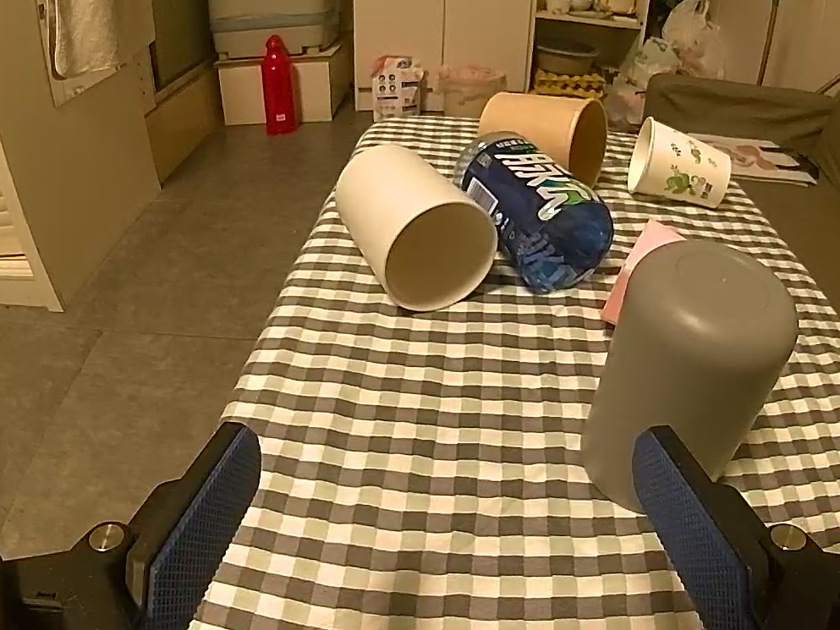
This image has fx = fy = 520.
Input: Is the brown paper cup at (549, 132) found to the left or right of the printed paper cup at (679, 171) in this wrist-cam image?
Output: left
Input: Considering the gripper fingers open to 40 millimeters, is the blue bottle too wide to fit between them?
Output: yes
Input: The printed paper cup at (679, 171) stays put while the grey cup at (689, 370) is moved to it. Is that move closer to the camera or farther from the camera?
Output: farther
